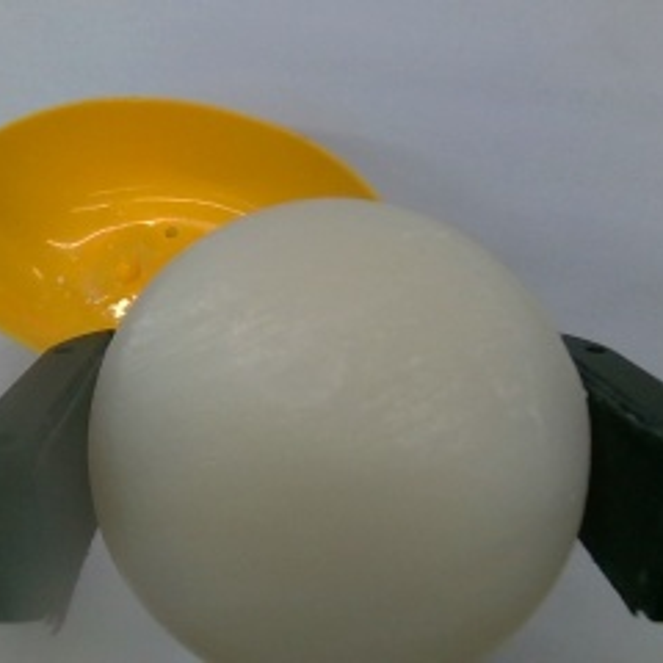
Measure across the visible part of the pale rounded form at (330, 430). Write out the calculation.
Actual size ≈ 6.4 cm
Opposite edges: (92, 430), (587, 430)
Apparent size = 587 - 92 = 495 px
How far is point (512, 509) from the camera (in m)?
0.069
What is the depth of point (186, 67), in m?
0.235
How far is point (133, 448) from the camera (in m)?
0.074
